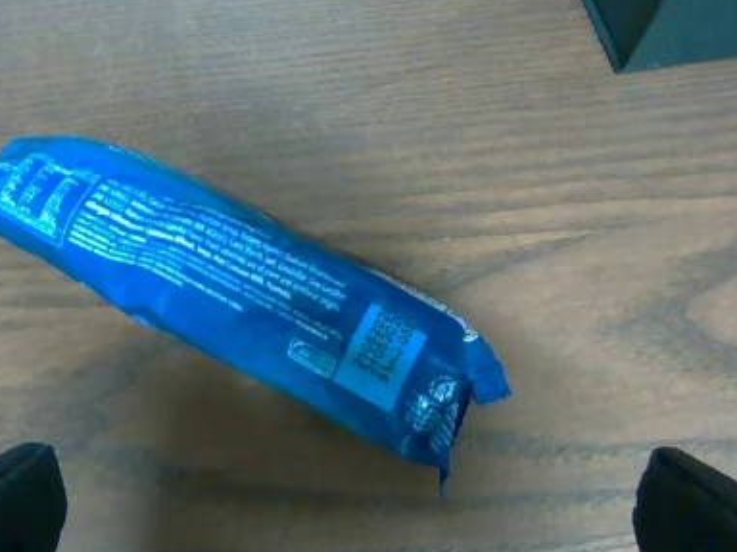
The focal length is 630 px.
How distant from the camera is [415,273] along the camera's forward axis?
0.709 ft

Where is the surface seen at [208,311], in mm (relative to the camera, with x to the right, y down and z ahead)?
(-45, 10, 175)

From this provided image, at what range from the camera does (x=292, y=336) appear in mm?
169

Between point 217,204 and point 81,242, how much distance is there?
0.135 feet

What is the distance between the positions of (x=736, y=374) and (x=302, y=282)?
145mm

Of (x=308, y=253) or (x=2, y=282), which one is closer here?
(x=308, y=253)

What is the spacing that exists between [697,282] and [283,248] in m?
0.14

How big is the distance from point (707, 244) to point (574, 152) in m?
0.06

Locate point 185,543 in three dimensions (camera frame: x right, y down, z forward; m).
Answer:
(-0.054, 0.078, 0.181)

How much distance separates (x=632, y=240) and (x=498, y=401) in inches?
3.07

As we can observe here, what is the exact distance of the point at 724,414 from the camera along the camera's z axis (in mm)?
201

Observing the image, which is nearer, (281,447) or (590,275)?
(281,447)

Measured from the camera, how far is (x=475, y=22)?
0.26 metres

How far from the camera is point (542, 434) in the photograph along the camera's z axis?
7.74 inches

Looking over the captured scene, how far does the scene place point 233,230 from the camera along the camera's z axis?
0.567 feet

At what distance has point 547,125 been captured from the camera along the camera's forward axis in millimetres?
242

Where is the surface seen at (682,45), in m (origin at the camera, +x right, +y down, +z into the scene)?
(0.121, -0.090, 0.242)

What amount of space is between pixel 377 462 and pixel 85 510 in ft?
0.29

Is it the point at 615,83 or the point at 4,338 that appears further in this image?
the point at 615,83

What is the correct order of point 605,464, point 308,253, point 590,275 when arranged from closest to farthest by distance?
point 308,253 < point 605,464 < point 590,275

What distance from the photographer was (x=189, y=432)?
0.632ft

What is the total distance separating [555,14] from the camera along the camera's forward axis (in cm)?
26.5

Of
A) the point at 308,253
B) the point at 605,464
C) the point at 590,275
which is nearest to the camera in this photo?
the point at 308,253
